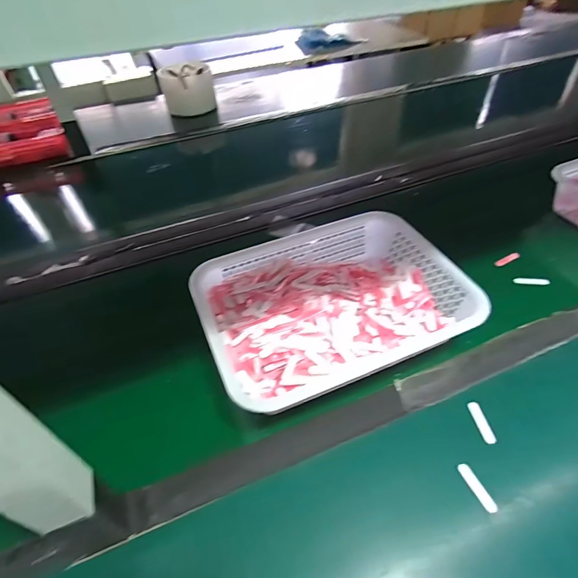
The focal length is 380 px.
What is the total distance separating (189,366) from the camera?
1.784ft

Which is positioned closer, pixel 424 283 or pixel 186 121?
pixel 424 283

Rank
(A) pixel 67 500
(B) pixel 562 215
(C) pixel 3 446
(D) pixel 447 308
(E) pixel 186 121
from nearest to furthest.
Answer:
(C) pixel 3 446 → (A) pixel 67 500 → (D) pixel 447 308 → (B) pixel 562 215 → (E) pixel 186 121

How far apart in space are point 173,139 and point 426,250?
2.874ft

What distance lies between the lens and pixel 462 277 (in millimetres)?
528

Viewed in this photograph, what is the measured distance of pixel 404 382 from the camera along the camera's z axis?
0.503 m

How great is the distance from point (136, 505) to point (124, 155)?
0.967 metres

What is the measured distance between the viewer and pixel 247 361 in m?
0.476

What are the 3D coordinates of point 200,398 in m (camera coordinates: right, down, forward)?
(-0.125, 0.155, 0.534)

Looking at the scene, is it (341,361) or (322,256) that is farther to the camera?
(322,256)

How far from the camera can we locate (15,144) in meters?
0.988

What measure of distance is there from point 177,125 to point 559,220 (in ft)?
3.578

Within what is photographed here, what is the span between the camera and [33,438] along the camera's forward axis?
0.263m

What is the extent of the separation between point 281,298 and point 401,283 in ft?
0.670

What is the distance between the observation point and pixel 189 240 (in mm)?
745

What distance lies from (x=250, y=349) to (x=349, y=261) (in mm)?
266

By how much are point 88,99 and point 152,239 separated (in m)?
0.843

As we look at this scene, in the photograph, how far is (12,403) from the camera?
254mm

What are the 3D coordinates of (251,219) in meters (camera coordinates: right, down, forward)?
(-0.079, -0.144, 0.782)

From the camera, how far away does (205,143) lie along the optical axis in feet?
4.067

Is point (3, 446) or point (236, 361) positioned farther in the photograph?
point (236, 361)

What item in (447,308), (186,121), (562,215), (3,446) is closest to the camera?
(3,446)

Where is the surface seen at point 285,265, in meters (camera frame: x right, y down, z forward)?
(-0.005, -0.037, 0.588)
